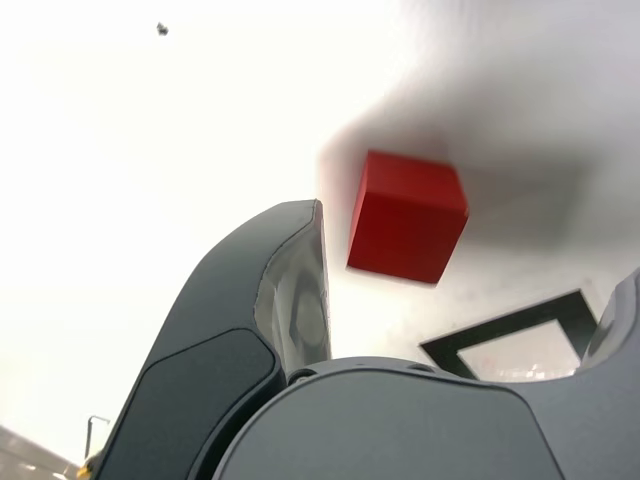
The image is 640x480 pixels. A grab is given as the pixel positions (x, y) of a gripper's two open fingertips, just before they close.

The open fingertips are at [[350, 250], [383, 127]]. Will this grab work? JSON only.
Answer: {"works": true}

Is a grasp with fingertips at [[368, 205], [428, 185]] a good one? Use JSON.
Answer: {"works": false, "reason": "too_narrow"}

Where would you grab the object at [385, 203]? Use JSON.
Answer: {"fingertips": [[326, 226], [481, 159]]}

